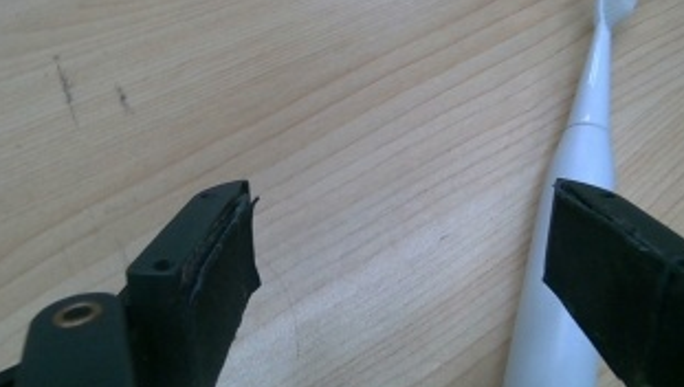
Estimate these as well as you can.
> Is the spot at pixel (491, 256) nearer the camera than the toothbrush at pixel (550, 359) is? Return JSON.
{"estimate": false}
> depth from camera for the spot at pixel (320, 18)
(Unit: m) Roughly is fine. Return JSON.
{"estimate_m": 0.22}
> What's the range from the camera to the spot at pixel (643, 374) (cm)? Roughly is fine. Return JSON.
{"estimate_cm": 7}
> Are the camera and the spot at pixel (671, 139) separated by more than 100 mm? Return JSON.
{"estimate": true}
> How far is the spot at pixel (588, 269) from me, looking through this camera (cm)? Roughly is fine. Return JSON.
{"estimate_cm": 9}
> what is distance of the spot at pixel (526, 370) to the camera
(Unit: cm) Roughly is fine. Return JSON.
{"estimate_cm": 15}
